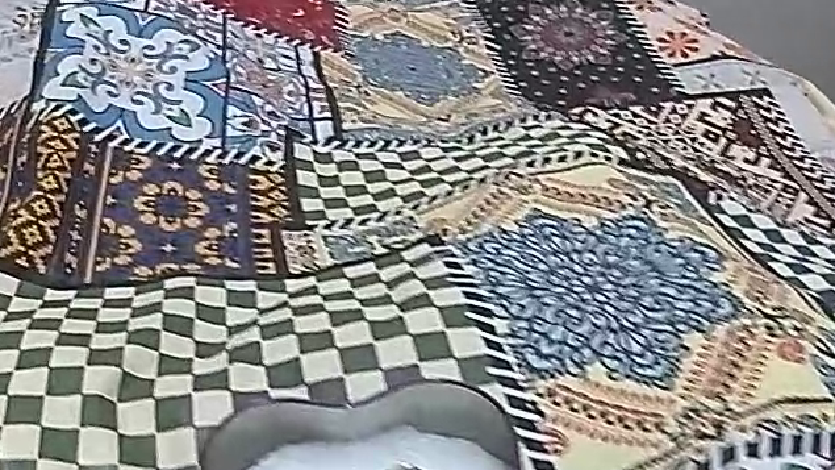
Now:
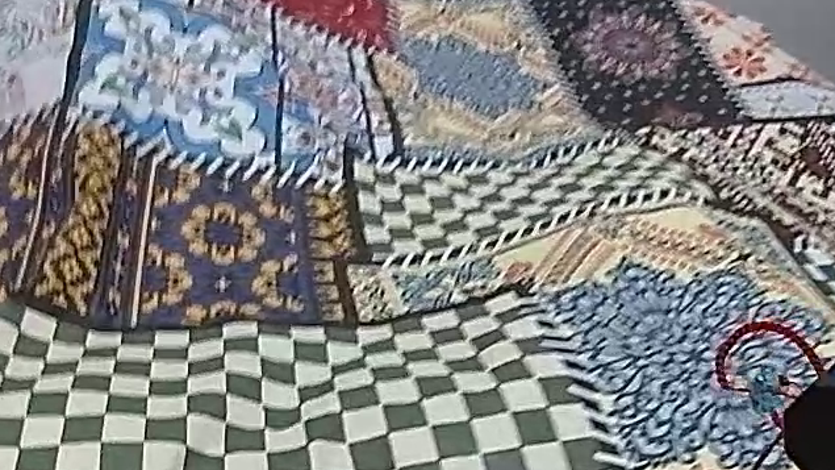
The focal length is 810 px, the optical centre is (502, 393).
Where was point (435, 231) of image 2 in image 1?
[366, 199]
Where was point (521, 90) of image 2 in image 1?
[461, 78]
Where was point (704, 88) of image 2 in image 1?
[638, 70]
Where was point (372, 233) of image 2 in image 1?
[308, 203]
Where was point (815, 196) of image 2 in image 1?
[747, 163]
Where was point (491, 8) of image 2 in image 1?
[435, 7]
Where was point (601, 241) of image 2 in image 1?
[513, 196]
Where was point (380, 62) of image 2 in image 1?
[326, 58]
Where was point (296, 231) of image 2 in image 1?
[238, 202]
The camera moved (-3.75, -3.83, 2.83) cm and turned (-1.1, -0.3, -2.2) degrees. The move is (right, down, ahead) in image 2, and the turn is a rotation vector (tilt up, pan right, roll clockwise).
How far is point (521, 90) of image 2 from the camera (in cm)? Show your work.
Same point in image 1: (461, 78)
Lens distortion: too large to triangulate
Depth by eye ≈ 63.4 cm
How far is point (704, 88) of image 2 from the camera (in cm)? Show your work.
Same point in image 1: (638, 70)
Lens distortion: too large to triangulate
Depth by eye ≈ 65.8 cm
